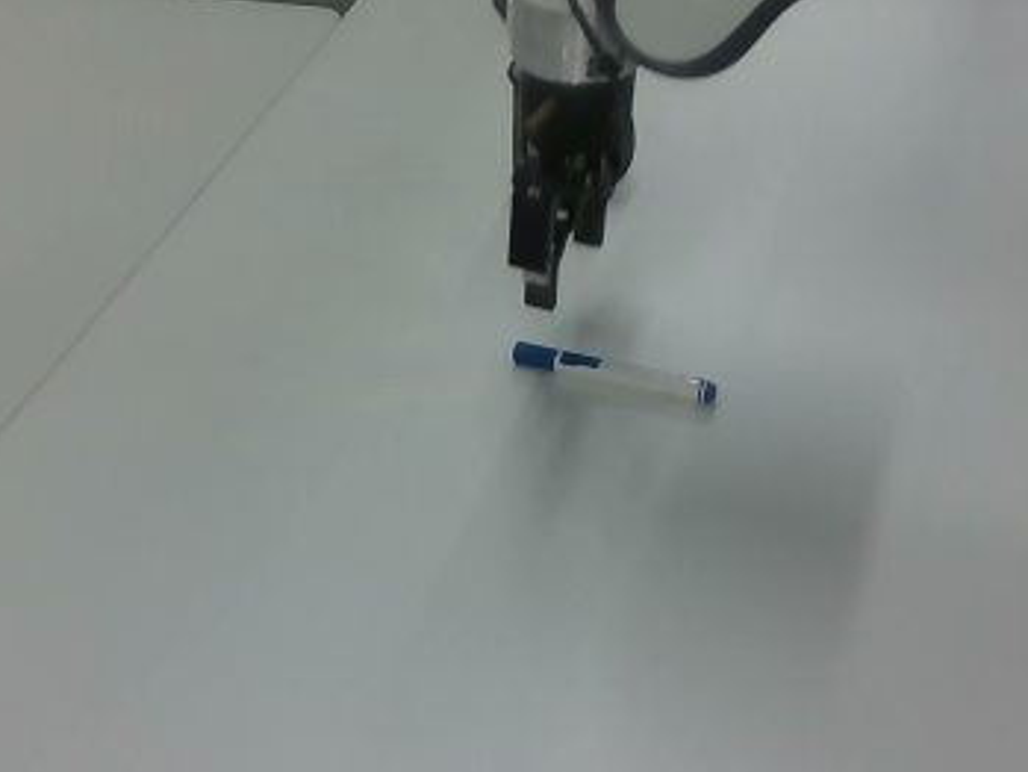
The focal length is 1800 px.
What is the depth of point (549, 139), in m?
1.16
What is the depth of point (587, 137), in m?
1.15
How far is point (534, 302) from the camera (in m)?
1.22
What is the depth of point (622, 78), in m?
1.15
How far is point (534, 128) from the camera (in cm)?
116.4
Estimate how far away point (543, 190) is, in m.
1.15
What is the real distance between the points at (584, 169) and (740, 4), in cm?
24.0
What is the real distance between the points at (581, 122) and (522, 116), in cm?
4.6
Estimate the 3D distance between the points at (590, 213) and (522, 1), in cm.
20.8
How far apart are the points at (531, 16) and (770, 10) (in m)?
0.19
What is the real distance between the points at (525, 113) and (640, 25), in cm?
19.1
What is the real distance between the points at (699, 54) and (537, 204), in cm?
19.4
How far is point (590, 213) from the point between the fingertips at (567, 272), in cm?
4.9
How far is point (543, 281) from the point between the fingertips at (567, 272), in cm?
6.1
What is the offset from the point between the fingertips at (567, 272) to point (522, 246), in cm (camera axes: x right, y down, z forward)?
-4.0, -1.1, -7.4
